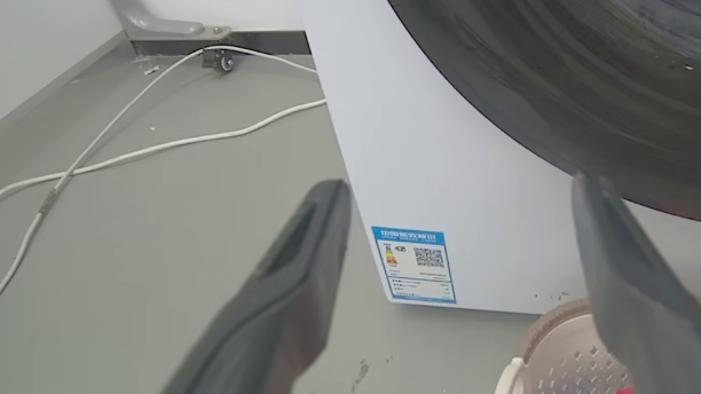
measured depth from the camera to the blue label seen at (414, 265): 543 millimetres
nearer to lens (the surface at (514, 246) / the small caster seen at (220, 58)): the surface at (514, 246)
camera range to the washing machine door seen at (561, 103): 324 millimetres
